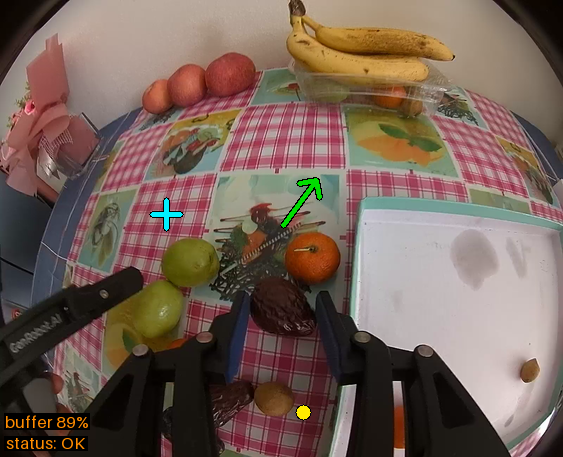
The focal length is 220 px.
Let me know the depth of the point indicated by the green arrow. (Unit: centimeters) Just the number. 17.4
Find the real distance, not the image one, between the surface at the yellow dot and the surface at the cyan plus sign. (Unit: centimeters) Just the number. 21.6
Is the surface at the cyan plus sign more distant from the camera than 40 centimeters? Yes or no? no
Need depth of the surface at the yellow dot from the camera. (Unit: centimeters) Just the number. 11.6
